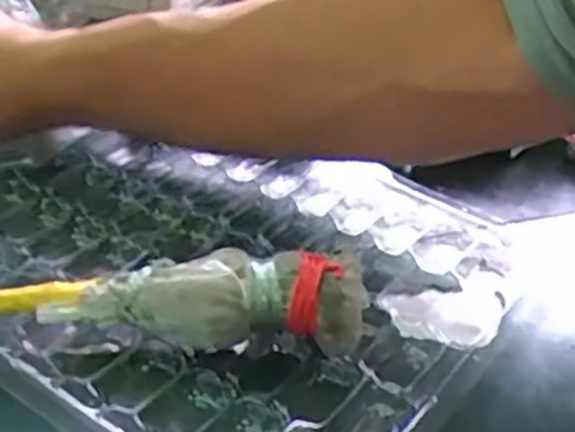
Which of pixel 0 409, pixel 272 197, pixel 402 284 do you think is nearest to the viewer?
pixel 0 409

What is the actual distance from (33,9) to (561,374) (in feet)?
1.198

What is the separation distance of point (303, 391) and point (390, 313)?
6.2cm

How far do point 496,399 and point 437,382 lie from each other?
22 mm

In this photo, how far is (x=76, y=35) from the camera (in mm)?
390

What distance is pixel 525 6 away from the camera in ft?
0.978

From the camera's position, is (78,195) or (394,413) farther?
(78,195)

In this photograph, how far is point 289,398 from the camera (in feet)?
0.950

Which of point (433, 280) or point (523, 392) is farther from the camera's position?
point (433, 280)

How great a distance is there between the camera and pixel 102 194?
1.271 ft

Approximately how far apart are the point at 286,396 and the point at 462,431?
0.205ft

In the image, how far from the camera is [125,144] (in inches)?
16.40

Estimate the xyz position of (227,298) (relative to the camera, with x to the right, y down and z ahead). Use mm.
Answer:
(-21, 29, 288)

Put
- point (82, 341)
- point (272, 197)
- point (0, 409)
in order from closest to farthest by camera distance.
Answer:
point (0, 409) < point (82, 341) < point (272, 197)

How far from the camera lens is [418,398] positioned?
293 mm

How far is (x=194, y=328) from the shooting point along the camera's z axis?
11.45 inches

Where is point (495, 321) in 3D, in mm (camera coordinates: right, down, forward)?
(87, 44, 339)

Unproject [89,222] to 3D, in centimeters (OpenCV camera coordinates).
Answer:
(-9.0, 0.3, 37.2)

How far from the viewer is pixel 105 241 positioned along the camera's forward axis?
363 mm

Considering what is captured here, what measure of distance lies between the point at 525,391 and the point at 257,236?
5.27 inches

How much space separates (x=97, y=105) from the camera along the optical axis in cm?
40.5

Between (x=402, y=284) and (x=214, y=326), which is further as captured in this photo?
(x=402, y=284)

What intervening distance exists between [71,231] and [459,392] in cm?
18.5
